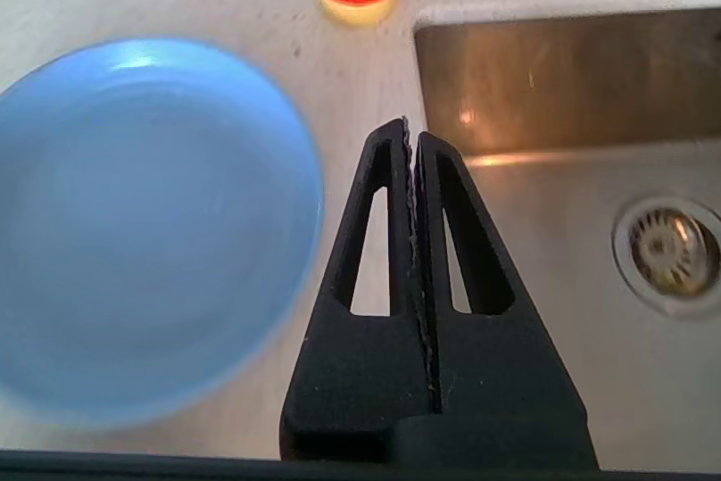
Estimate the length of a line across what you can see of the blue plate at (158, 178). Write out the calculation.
Actual size ~ 19.8 cm
Opposite edges: (5, 394), (243, 61)
Size in pixels = sqrt((243 - 5)**2 + (394 - 61)**2) = 409 px
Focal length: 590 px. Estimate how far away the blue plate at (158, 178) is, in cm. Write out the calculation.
Distance from the camera = focal length * actual size / size in pixels = 590 * 19.8 / 409 = 28.6 cm
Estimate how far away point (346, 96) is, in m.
0.350
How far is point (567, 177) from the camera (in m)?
0.551
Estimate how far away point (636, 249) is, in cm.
52.2
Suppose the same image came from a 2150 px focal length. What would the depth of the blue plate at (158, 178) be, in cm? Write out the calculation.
Distance from the camera = focal length * actual size / size in pixels = 2150 * 19.8 / 409 = 104.1 cm
